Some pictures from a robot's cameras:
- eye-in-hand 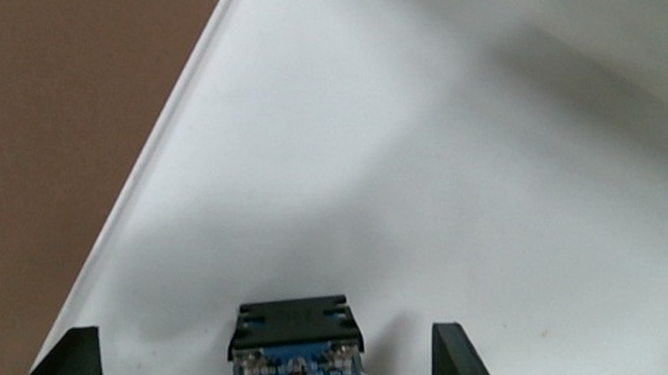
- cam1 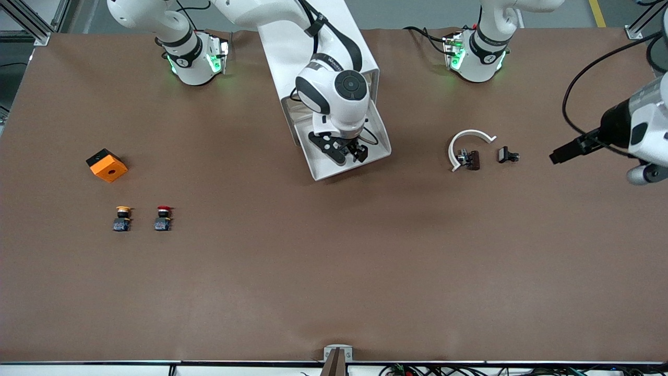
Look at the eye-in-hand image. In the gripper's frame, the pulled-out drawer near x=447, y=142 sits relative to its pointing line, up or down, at 5.5 cm up.
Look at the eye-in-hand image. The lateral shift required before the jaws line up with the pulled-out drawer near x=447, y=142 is 5.4 cm to the right.
